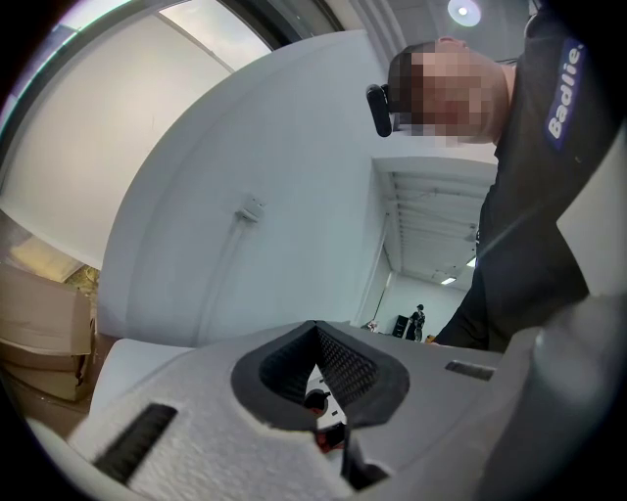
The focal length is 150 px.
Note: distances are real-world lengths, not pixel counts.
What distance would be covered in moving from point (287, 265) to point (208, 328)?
43.9 centimetres

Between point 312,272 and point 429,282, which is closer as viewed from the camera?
point 312,272

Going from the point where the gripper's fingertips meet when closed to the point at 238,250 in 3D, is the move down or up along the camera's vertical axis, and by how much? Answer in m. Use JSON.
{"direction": "up", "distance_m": 0.050}

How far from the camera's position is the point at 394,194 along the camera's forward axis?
1741 millimetres

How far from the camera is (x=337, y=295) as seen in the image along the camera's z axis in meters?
1.235

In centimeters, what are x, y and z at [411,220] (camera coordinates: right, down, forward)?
(156.5, -46.2, 211.9)

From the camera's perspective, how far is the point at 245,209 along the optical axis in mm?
502

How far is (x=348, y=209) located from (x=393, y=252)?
264.8 centimetres

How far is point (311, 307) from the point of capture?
3.137 feet

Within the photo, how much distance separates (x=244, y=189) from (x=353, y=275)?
124.5 centimetres

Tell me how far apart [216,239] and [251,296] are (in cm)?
28.2

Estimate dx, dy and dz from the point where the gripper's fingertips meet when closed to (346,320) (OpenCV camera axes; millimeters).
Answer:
(344, 752, 1439)

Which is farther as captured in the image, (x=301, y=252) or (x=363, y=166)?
(x=363, y=166)

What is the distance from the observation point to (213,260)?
44.1 centimetres

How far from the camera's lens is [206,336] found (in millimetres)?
435

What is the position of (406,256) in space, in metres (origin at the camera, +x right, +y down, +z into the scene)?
(2.243, 0.191, 3.309)

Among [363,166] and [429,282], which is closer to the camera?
[363,166]

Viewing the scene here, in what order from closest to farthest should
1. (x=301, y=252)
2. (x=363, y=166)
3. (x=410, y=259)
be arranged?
(x=301, y=252), (x=363, y=166), (x=410, y=259)

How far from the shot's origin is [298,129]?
60.0 centimetres

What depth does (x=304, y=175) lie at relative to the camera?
693 millimetres

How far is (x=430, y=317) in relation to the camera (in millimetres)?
3161

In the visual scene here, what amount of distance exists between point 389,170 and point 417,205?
2.857 ft

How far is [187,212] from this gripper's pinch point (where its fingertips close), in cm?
48.3

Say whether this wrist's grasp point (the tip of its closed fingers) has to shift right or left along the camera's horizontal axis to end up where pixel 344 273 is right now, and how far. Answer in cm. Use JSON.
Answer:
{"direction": "right", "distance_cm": 24.7}

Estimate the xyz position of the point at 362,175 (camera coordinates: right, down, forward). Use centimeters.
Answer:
(43.1, -66.4, 121.6)

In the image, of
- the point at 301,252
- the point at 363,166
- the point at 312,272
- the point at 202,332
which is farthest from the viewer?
the point at 363,166

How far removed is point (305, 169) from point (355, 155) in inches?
24.90
